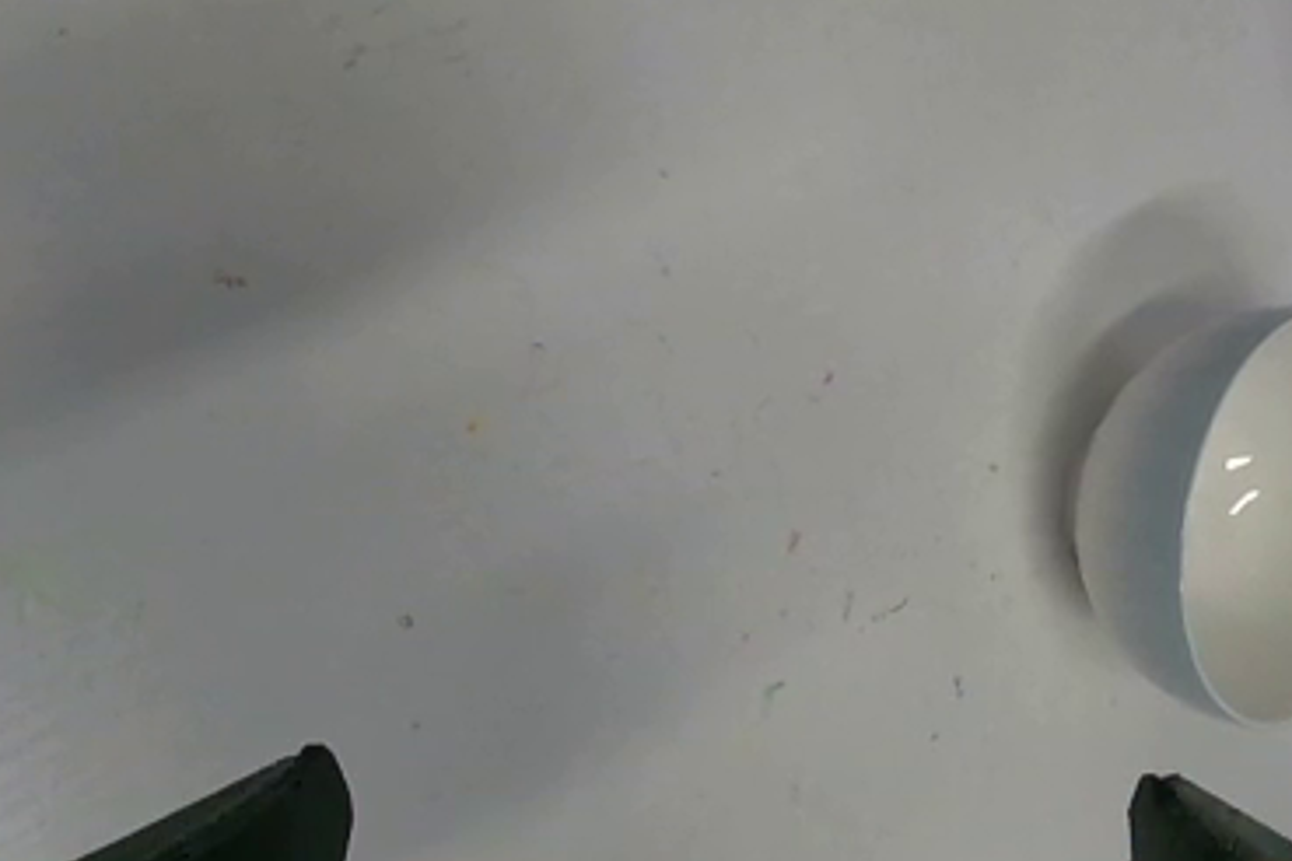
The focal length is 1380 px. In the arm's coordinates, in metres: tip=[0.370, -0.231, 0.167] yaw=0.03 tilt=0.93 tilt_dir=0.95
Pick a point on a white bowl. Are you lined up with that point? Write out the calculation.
White bowl: at (1248, 484)
Going straight down, the gripper lands at: (261, 604)
Gap right in the image ≈ 0.295 m
Gap up in the image ≈ 0.013 m
Image right, in the arm's axes = (cos(yaw), sin(yaw)) = (cos(0.03), sin(0.03)) = (1.000, 0.030)
Image up, in the arm's axes = (-sin(yaw), cos(yaw)) = (-0.030, 1.000)
Move = gap right × image right + gap up × image up = 0.295 × (1.000, 0.030) + 0.013 × (-0.030, 1.000) = (0.295, 0.022) m
New position = tip + move = (0.370, -0.231) + (0.295, 0.022) = (0.665, -0.209) m
Length of the move = √(0.295² + 0.022²) = 0.296 m
Lined up (within 0.02 m)? 0.296 ≥ 0.02, so no
